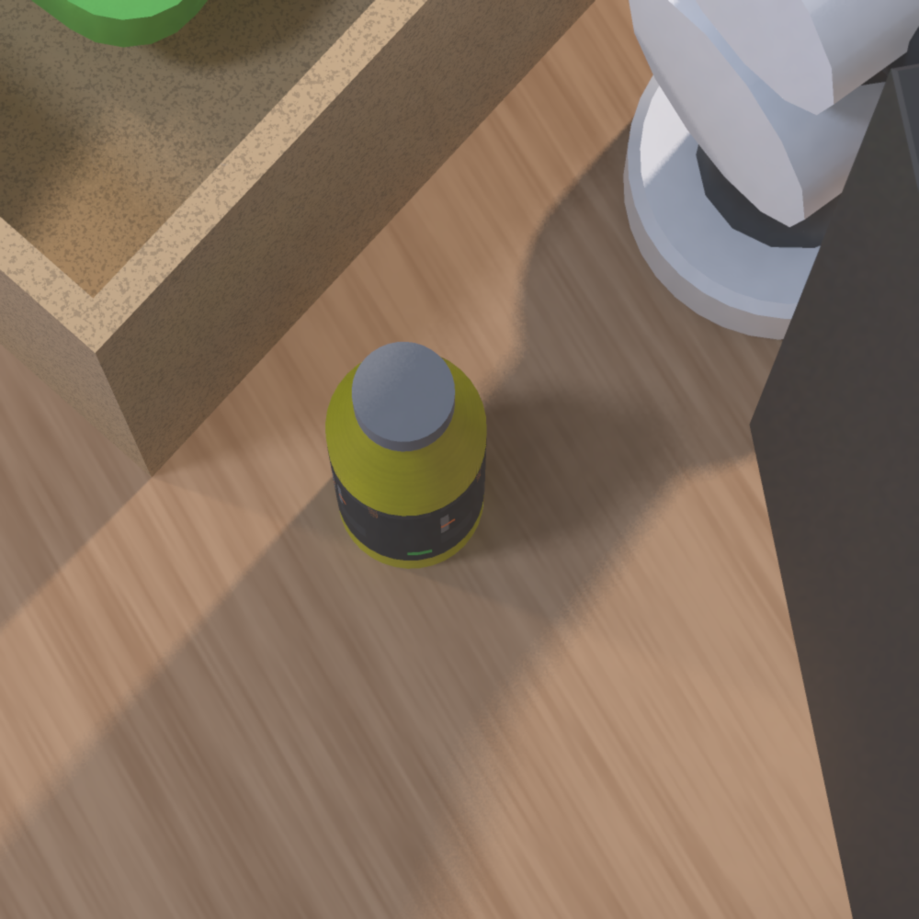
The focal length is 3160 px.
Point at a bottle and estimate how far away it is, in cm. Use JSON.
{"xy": [407, 455], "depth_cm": 93.5}
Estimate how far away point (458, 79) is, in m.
1.023
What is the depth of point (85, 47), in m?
1.097
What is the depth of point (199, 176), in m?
1.087
